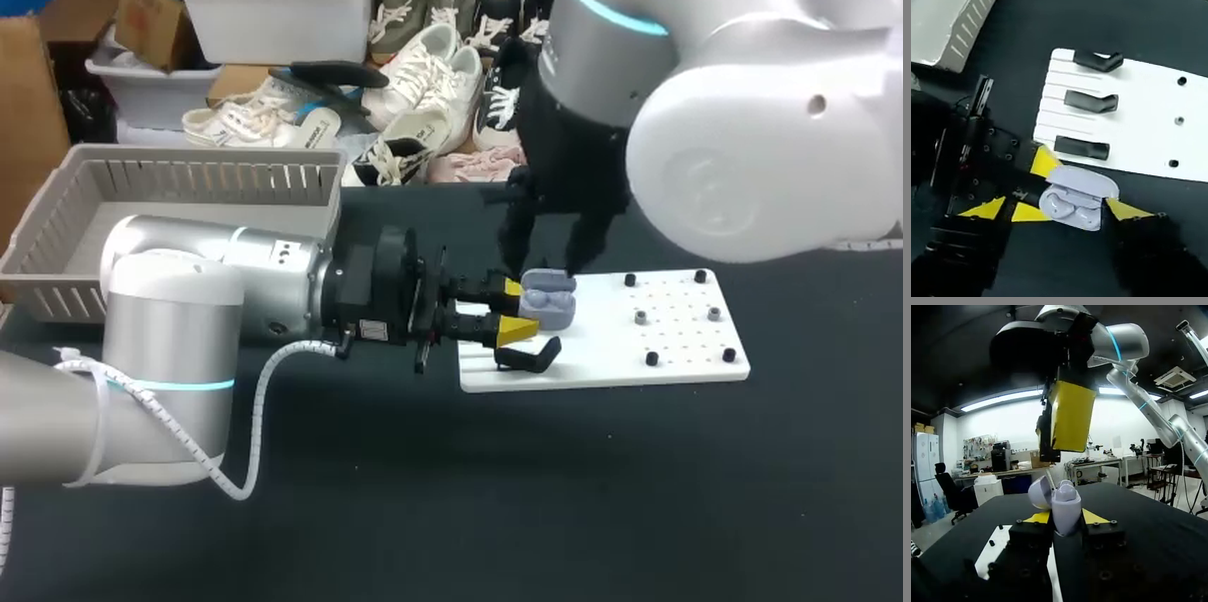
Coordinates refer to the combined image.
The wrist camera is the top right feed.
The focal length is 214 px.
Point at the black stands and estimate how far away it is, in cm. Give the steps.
Location: (1092, 101)
Edge pixels: (1064, 99), (1117, 105)
Span in the image = sqrt((1117 - 1064)^2 + (105 - 99)^2) = 53 px
Real span ≈ 6.9 cm
Distance = focal length * real span / span in the image = 214 * 6.9 / 53 = 27.9 cm
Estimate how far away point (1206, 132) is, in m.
0.262
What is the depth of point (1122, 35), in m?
0.312
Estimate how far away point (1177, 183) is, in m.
0.265
